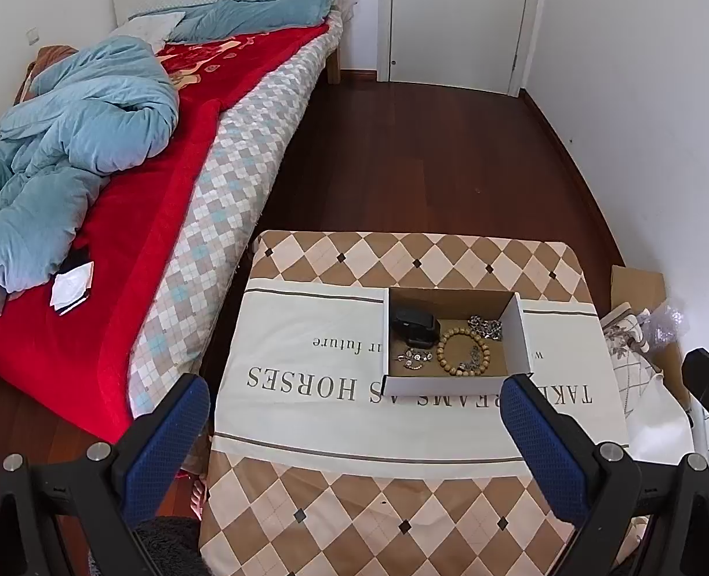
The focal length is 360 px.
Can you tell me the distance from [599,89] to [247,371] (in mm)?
1637

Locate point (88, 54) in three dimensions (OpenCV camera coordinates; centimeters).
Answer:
(-87.2, -74.8, 71.9)

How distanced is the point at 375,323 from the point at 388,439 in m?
0.167

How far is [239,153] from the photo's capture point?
726 mm

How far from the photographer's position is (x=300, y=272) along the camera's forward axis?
1.824ft

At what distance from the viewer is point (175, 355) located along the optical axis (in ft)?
1.542

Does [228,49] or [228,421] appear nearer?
[228,421]

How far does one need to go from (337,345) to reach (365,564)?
292 mm

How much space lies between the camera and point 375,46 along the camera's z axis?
5.974ft

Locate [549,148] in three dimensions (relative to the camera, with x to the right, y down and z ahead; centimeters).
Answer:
(105.2, -74.1, 160.0)

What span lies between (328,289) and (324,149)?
46.54 inches

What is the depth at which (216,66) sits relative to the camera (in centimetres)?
108.7

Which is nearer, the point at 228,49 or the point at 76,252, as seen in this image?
the point at 76,252

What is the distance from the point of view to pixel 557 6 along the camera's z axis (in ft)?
3.965

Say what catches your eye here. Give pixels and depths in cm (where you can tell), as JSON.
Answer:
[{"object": "bed", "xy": [130, 204], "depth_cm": 58.8}, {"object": "cloth-covered table", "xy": [327, 436], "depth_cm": 41.0}, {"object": "silver chain", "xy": [487, 327]}, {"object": "black case", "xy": [413, 327], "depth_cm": 45.3}, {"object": "shallow white cardboard box", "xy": [455, 385], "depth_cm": 39.9}, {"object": "wooden bead bracelet", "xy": [464, 352]}]

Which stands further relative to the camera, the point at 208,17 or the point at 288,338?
the point at 208,17

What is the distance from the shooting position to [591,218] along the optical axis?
49.75 inches

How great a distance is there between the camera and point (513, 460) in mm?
381
